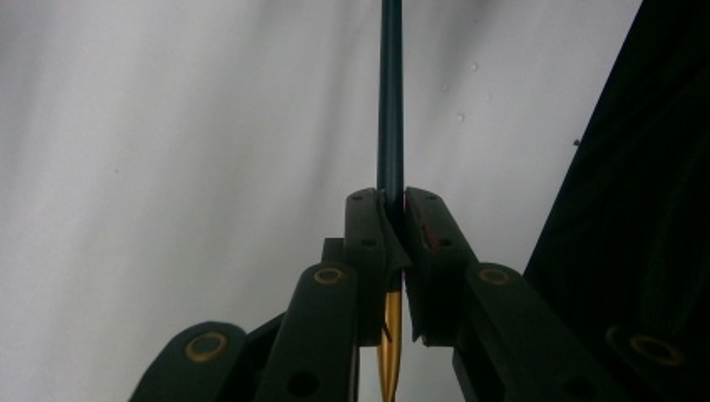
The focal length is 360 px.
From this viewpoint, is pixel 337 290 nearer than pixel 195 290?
Yes

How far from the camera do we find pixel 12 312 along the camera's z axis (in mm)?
169

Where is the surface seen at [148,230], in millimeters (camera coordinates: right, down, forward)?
(-94, 13, 164)

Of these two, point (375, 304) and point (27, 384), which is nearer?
point (375, 304)

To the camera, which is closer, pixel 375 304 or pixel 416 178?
pixel 375 304

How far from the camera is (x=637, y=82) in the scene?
169 mm

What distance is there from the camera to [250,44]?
0.500 feet

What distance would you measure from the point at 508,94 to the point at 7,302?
24.7 cm

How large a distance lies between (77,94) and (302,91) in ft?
0.315

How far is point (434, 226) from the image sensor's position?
0.276ft

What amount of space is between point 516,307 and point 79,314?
0.194 metres

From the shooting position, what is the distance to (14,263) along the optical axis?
16.5 cm

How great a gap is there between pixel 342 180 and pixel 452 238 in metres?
0.088

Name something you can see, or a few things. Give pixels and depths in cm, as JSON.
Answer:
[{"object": "thin dark-teal pen", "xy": [389, 101], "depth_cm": 8.9}]

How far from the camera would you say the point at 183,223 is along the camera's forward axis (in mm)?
164

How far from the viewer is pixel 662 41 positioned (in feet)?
0.544

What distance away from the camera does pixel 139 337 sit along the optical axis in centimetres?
17.2

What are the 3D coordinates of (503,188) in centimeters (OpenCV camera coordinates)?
(6.7, -0.6, 16.5)
